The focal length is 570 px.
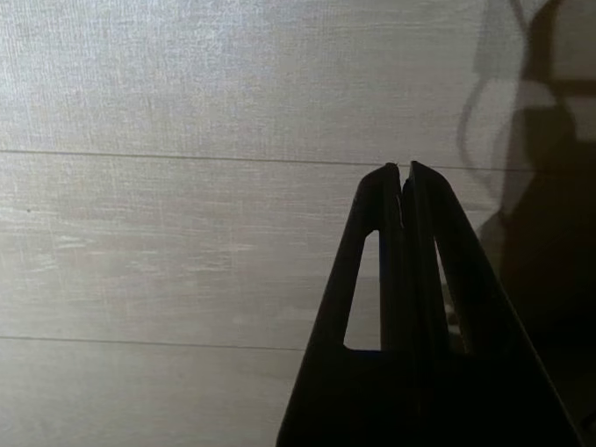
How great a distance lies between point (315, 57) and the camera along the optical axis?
0.442 m

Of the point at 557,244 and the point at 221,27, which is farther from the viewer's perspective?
the point at 557,244

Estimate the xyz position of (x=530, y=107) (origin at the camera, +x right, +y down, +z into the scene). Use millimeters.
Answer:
(186, -93, 440)

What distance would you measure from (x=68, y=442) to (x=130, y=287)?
233 millimetres

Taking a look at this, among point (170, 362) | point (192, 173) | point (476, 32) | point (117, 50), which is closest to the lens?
point (476, 32)

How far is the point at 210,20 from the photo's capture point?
0.439 m

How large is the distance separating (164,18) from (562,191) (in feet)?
1.151

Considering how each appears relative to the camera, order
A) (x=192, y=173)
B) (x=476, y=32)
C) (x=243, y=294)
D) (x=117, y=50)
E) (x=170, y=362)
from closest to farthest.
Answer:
(x=476, y=32), (x=117, y=50), (x=192, y=173), (x=243, y=294), (x=170, y=362)

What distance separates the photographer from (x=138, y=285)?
1.816ft

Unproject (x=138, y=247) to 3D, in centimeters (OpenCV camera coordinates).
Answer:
(-14.3, 2.1, 53.4)

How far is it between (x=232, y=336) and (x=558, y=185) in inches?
13.12

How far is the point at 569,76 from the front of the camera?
426mm

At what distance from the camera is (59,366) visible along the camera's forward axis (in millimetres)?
611

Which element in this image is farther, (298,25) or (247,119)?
(247,119)

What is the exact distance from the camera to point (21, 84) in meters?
0.478

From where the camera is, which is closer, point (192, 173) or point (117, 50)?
point (117, 50)

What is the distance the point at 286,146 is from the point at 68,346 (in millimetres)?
312

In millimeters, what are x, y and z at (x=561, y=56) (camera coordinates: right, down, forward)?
(203, -129, 420)

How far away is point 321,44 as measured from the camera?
437mm

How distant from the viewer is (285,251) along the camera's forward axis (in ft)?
1.706

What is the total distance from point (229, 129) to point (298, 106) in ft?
0.199

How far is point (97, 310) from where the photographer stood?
0.572 m

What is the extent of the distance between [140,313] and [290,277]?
0.151 meters
